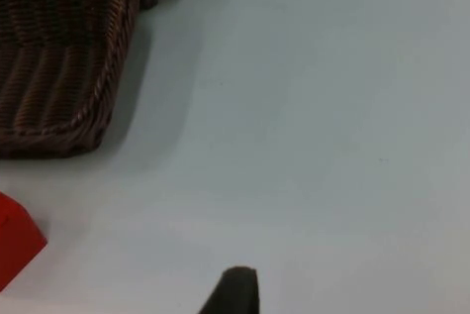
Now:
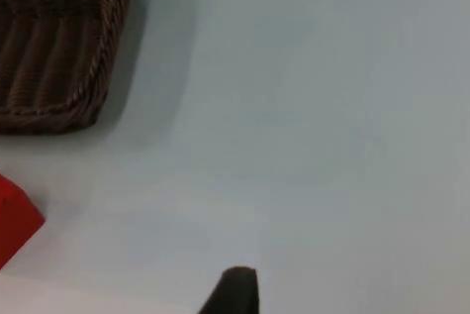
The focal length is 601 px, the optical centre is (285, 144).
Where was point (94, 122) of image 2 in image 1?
[98, 145]
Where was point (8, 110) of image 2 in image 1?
[13, 131]
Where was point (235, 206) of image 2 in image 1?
[237, 226]
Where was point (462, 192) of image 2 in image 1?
[466, 210]
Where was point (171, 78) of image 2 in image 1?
[175, 102]
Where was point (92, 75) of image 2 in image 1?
[97, 97]
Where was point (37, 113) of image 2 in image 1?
[41, 133]
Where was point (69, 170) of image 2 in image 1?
[72, 192]
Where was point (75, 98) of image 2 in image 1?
[79, 118]
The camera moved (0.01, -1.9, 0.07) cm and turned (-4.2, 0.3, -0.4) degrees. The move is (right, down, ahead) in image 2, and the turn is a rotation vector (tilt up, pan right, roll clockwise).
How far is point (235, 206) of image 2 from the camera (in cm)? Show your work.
Match in image 1: (237, 226)
Lens distortion: small
Without the rotation = (237, 226) rotated by (4.2, -0.3, 0.4) degrees = (234, 181)
Parallax in y = 181 - 206 = -25 px
Pixels from centre = 181 - 144 = 37 px
Depth = (focal length × move down - pixels from centre × move ahead) / parallax = (601 × (-1.9) - 37 × 0.07) / (-25) = (-1141.9 - 2.59) / (-25) = -1144.49 / (-25) = 45.8 cm
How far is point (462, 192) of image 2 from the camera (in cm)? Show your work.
Match in image 1: (466, 210)
Lens distortion: small
Without the rotation = (466, 210) rotated by (4.2, -0.3, 0.4) degrees = (461, 167)
Parallax in y = 167 - 192 = -25 px
Pixels from centre = 167 - 144 = 23 px
Depth = (focal length × move down - pixels from centre × move ahead) / parallax = (601 × (-1.9) - 23 × 0.07) / (-25) = (-1141.9 - 1.61) / (-25) = -1143.51 / (-25) = 45.7 cm
